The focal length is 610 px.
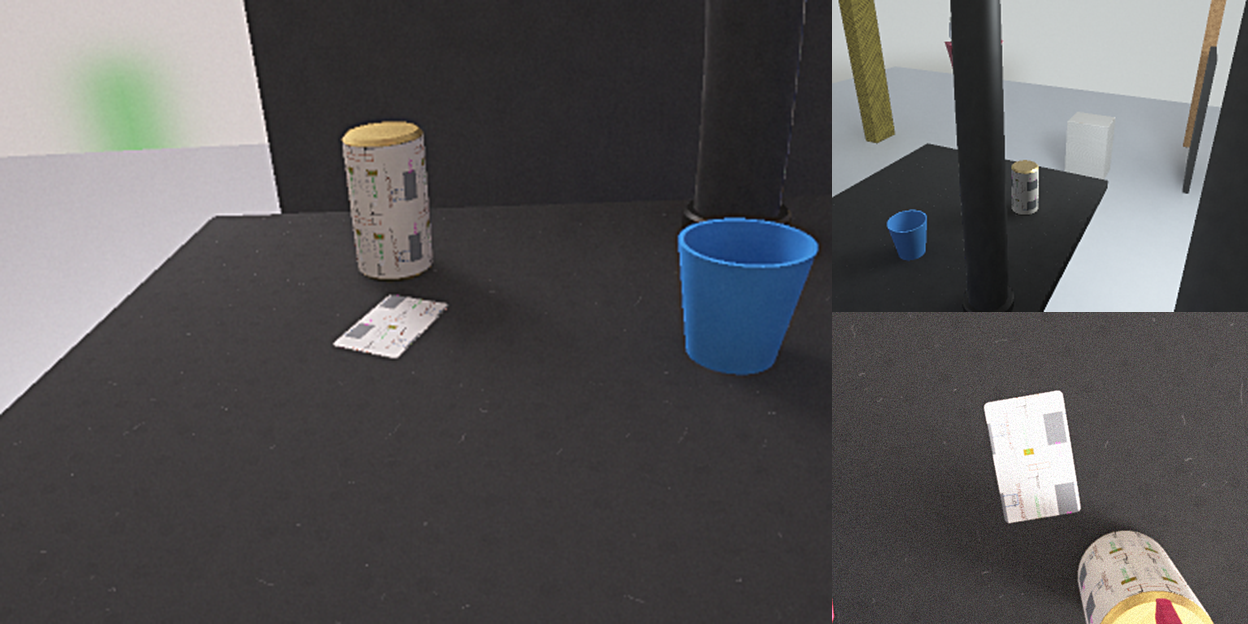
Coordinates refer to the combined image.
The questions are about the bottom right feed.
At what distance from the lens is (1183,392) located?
418 millimetres

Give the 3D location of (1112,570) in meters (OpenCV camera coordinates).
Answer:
(0.043, 0.061, 0.364)

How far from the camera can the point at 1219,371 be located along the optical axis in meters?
0.416

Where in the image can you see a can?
[1128,606]

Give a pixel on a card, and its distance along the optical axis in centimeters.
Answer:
[1032, 457], 42.4 centimeters

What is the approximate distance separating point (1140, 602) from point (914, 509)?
18.6 centimetres

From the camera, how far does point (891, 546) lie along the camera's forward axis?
435 millimetres

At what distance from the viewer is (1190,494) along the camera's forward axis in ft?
1.413

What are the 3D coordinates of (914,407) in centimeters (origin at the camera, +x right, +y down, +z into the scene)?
(-8.7, -4.2, 41.8)

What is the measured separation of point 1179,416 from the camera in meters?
0.421

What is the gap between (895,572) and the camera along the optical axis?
439 mm

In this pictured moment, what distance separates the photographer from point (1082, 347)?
0.412 meters

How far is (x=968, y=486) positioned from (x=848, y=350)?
12.4 cm

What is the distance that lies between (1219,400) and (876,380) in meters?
0.235

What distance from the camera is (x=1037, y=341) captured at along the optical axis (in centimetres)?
41.1
